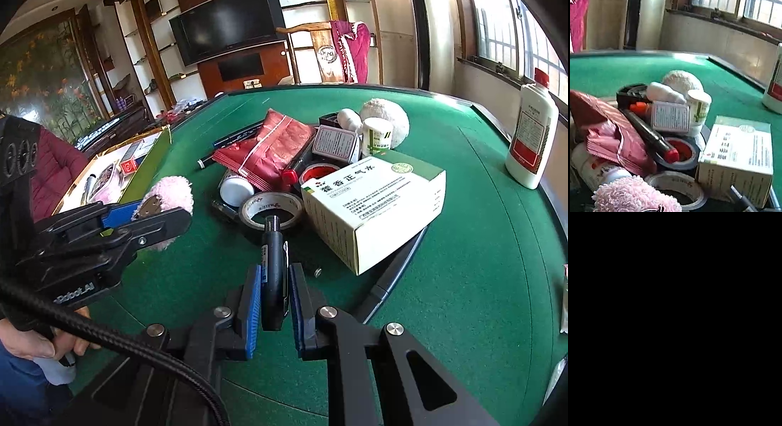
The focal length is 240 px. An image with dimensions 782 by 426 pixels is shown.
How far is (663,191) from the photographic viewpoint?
19.5 cm

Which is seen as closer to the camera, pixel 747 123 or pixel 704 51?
pixel 747 123

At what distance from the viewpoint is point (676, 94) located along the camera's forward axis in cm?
29.0

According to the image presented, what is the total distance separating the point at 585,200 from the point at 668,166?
82 mm

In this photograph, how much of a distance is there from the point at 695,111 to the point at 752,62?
50.12 inches

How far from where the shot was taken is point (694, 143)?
0.261 meters

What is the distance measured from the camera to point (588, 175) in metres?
0.175

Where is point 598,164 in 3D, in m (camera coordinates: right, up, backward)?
(-0.062, -0.046, -0.178)

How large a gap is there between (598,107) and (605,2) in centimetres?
195.9

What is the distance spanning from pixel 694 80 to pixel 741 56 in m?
1.259

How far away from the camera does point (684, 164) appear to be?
223 mm

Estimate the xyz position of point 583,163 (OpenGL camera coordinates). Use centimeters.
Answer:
(-7.8, -4.7, -18.4)

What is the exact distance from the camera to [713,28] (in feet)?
5.384

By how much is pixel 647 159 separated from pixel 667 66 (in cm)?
42.0

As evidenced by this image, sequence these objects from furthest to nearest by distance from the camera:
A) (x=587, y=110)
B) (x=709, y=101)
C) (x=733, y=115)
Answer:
(x=733, y=115)
(x=709, y=101)
(x=587, y=110)

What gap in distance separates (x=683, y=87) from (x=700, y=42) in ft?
4.986

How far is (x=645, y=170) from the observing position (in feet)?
0.655

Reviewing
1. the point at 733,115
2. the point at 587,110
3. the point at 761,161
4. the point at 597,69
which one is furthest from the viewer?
the point at 597,69

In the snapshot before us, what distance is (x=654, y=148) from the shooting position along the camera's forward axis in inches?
8.79

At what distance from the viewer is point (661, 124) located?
0.846ft

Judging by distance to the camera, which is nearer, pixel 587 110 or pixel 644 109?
pixel 587 110

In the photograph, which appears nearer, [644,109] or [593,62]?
[644,109]

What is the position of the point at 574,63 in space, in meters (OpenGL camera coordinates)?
(-0.240, 0.114, -0.529)
